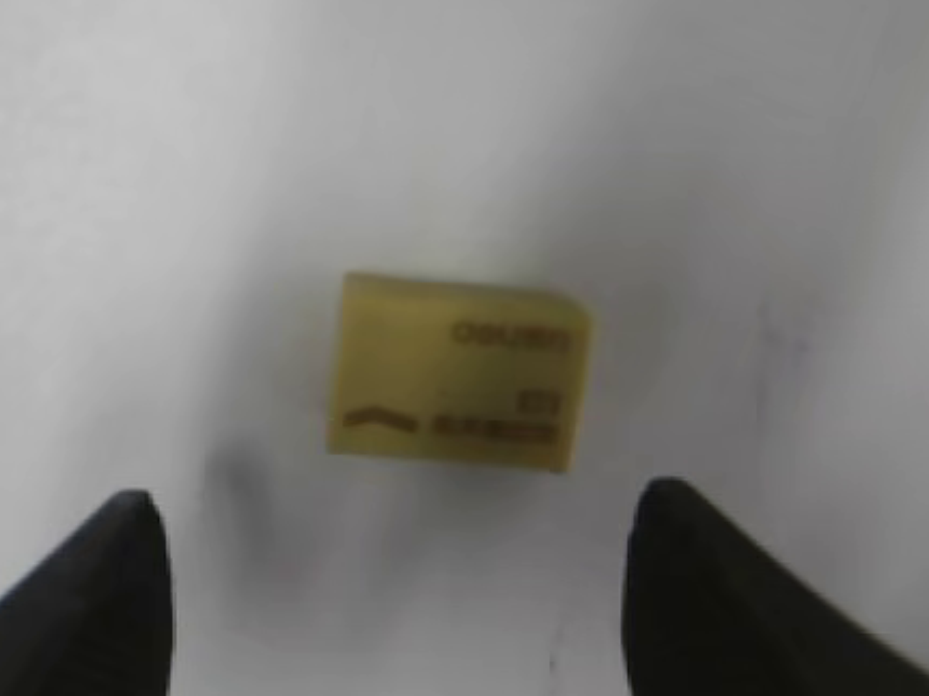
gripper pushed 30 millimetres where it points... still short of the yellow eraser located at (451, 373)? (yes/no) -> no
